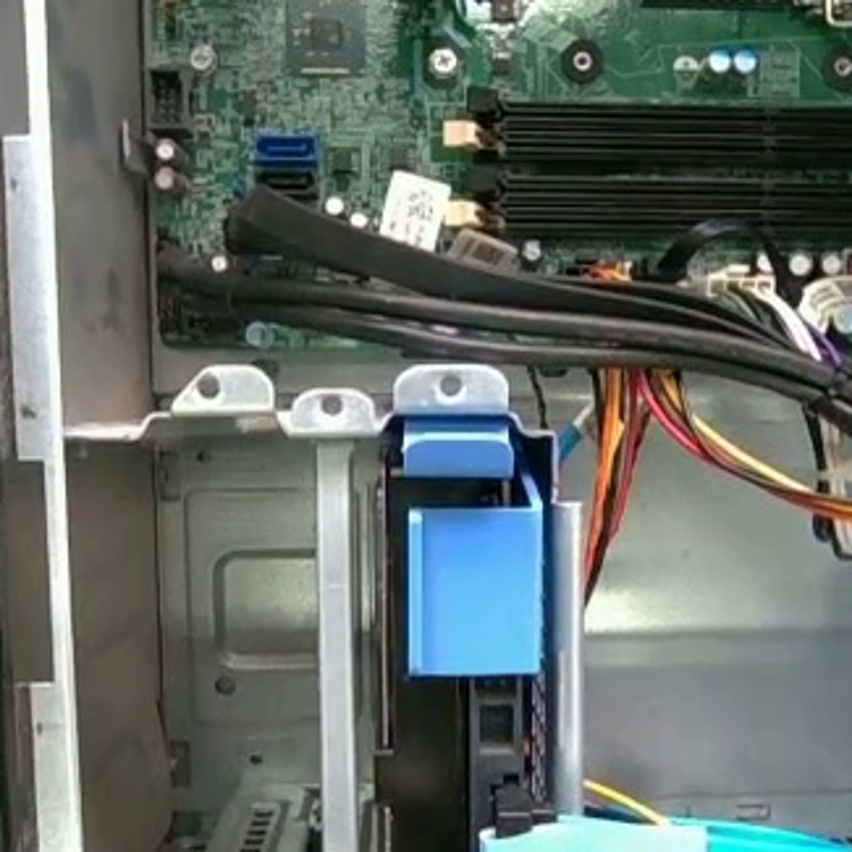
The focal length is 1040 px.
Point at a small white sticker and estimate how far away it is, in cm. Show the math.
Pixel: (418, 203)
Edge pixels: (407, 242), (423, 176)
Apparent span = √((423 - 407)² + (242 - 176)²) = 68 px
Real span ≈ 1.4 cm
Depth = focal length × real span / apparent span = 1040 × 1.4 / 68 = 21.4 cm
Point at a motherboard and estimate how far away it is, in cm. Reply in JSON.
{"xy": [604, 58], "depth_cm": 28.9}
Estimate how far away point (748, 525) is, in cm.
32.5
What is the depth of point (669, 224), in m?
0.291
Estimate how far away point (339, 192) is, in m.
0.288
